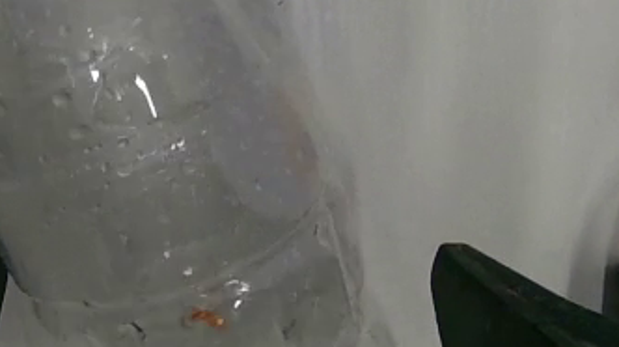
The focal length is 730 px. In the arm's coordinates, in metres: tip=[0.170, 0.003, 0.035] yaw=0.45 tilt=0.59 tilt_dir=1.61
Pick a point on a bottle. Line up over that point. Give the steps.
Bottle: at (122, 107)
Spot straight below the gripper: (216, 256)
Offset right in the image ~ -0.018 m
Offset up in the image ~ 0.036 m
Image right, in the arm's axes = (cos(yaw), sin(yaw)) = (cos(0.45), sin(0.45)) = (0.900, 0.435)
Image up, in the arm's axes = (-sin(yaw), cos(yaw)) = (-0.435, 0.900)
Move = offset right * image right + offset up * image up = -0.018 * (0.900, 0.435) + 0.036 * (-0.435, 0.900) = (-0.032, 0.025) m
Target = tip + move = (0.170, 0.003) + (-0.032, 0.025) = (0.138, 0.028) m
Length of the move = sqrt((-0.032)**2 + 0.025**2) = 0.041 m
Lined up already (within 0.02 m)? 0.041 >= 0.02, so no
